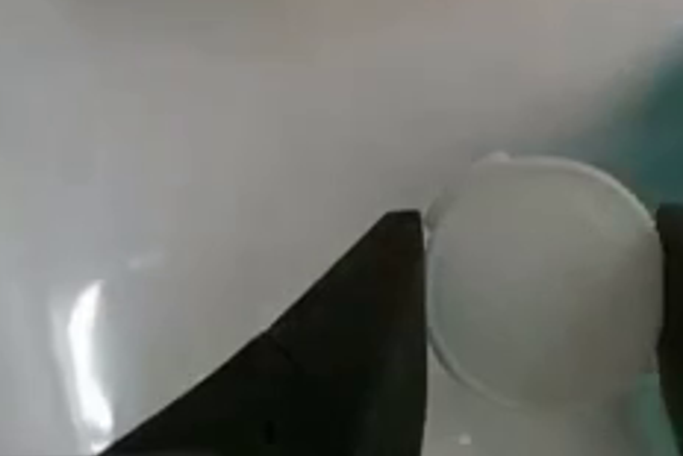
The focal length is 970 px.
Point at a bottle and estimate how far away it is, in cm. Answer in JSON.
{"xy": [543, 280], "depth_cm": 10.0}
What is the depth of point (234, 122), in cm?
27.6
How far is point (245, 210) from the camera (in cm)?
27.1
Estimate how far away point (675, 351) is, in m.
0.098
